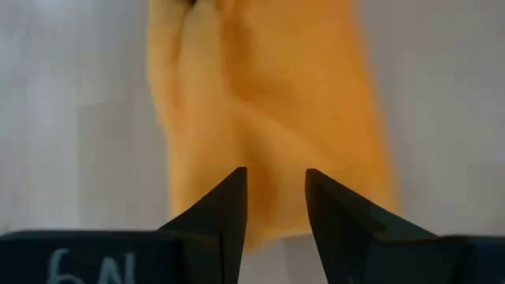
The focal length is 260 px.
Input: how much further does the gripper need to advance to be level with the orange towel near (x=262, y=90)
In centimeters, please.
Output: About 6.1 centimeters
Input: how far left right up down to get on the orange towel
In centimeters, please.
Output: Left: 0.3 centimeters; up: 3.1 centimeters
